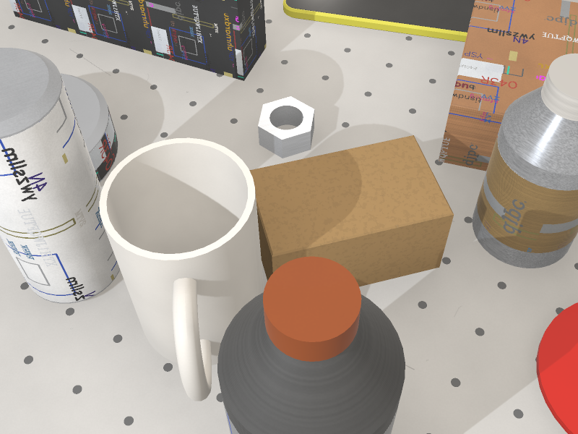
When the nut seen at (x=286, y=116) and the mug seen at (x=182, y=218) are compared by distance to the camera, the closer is the mug.
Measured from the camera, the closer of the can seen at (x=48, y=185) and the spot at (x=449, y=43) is the can seen at (x=48, y=185).
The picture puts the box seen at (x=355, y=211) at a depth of 358 mm.
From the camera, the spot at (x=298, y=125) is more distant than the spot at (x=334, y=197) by 94 mm.
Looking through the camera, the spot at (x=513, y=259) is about 391 mm away.
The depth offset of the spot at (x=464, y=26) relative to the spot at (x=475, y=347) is 136 mm.
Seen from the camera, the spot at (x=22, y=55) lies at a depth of 303 mm.
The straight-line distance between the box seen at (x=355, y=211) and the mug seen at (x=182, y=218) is 87 mm.
